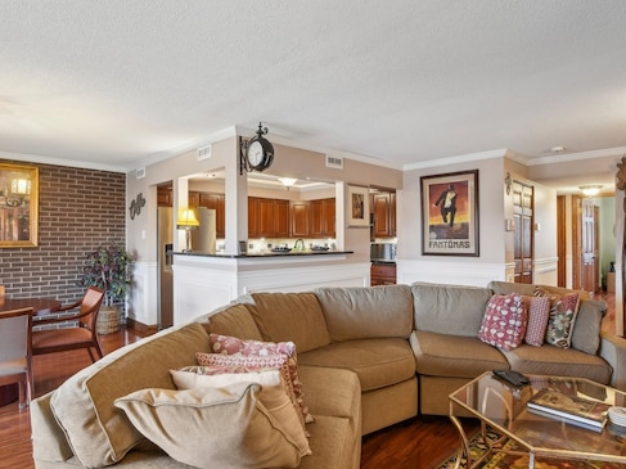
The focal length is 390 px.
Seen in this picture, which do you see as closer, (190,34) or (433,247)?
(190,34)

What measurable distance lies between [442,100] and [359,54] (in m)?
1.10

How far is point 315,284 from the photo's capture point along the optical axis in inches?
177

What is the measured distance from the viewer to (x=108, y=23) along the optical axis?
193cm

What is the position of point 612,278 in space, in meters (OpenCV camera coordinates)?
(6.50, 0.94, 8.63)

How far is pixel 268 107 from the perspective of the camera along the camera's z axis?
3203mm

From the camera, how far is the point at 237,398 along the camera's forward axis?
106 cm

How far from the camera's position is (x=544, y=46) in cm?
219

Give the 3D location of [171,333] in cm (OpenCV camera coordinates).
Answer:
(-65, 45, 181)

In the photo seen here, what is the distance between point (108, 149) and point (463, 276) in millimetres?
4757

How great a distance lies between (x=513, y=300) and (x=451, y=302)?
0.45m

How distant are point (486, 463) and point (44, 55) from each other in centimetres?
342

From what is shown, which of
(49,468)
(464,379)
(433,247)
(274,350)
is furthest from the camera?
(433,247)

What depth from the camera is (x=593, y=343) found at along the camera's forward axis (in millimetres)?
2700

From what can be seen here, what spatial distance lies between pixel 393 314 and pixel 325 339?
620 mm

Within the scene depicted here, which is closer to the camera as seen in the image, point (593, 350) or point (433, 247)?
point (593, 350)

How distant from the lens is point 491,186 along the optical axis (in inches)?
195

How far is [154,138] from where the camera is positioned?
13.7ft

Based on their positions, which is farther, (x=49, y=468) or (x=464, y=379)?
(x=464, y=379)

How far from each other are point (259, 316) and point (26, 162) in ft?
14.3

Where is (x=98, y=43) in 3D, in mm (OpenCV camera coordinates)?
(-1174, -1047, 2122)

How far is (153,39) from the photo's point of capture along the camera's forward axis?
209cm

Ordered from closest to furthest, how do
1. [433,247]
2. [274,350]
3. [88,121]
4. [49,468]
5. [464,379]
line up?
[49,468]
[274,350]
[464,379]
[88,121]
[433,247]
